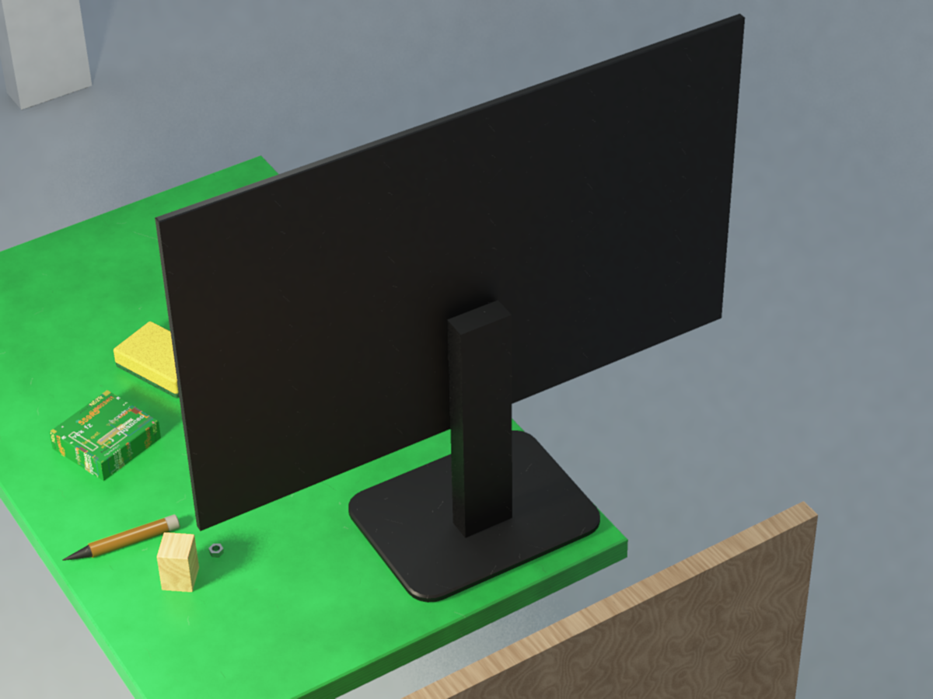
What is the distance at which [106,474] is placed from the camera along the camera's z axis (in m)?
2.327

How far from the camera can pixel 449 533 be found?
2.250 metres

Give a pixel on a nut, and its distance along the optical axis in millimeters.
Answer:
[216, 547], 2250 millimeters

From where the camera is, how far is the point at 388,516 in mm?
2270

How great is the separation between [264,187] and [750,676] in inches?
24.61

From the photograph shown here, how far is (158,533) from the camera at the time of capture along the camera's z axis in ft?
7.412

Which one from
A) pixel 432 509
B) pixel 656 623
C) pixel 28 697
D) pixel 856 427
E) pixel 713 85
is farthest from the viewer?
pixel 856 427

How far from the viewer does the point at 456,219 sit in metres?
2.016

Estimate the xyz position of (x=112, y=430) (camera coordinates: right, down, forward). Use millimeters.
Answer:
(-372, 85, 2348)

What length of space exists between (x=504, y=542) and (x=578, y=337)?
0.727ft

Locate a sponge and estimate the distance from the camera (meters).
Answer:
(149, 358), 2.434 meters

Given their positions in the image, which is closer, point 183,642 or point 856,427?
point 183,642

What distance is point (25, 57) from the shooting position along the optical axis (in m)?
3.841

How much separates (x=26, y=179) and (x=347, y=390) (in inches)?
71.68

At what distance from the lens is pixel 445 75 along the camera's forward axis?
3.962m

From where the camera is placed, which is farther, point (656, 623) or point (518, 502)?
point (518, 502)

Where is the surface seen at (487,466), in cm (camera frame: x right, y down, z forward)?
(2.1, 11.5, 219.8)

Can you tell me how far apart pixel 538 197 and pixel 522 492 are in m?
0.373

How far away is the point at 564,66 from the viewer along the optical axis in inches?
156.64
